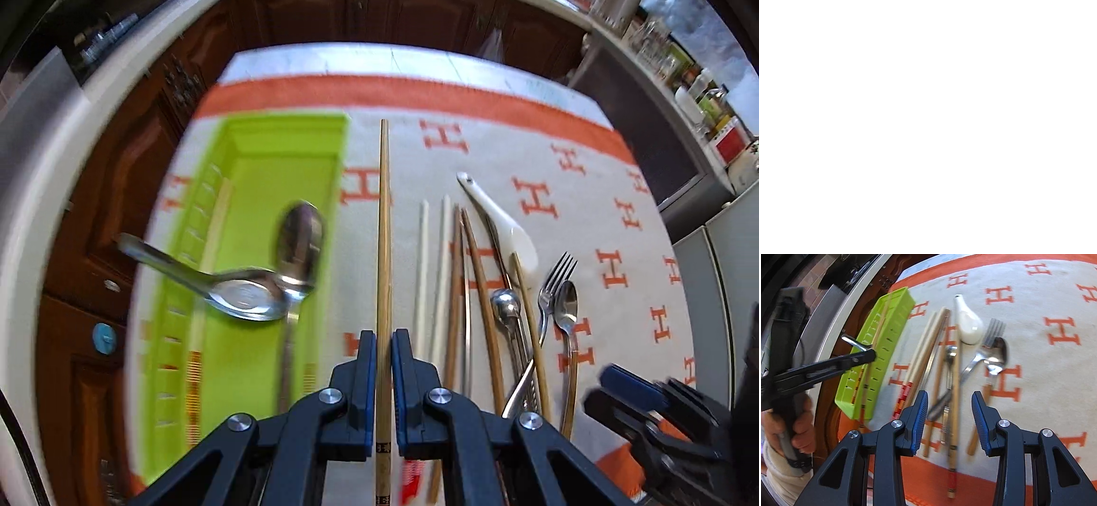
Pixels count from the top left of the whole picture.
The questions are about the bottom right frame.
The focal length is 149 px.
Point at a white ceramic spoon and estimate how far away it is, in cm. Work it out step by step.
Location: (968, 324)
Edges: (955, 323), (979, 317)
Size in the image = √((979 - 955)² + (323 - 317)²) = 25 px
Real size ≈ 3.7 cm
Distance from the camera = focal length × real size / size in the image = 149 × 3.7 / 25 = 22.1 cm
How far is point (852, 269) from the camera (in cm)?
59.2
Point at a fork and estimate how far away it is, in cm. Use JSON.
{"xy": [983, 348], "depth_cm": 19.9}
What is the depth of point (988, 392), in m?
0.172
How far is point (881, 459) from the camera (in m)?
0.050
